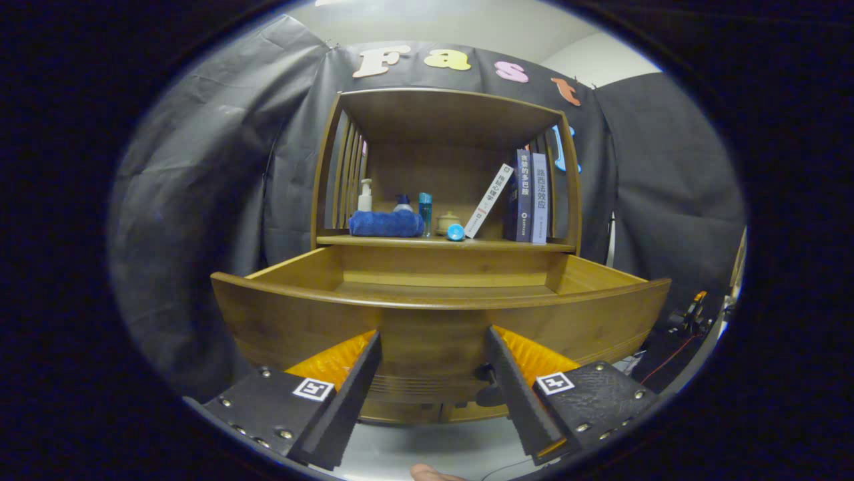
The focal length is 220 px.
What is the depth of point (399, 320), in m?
0.14
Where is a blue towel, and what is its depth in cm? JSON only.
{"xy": [371, 224], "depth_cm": 46.1}
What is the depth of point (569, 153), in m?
0.39
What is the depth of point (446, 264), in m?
0.47
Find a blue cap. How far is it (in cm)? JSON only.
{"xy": [455, 232], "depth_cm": 41.1}
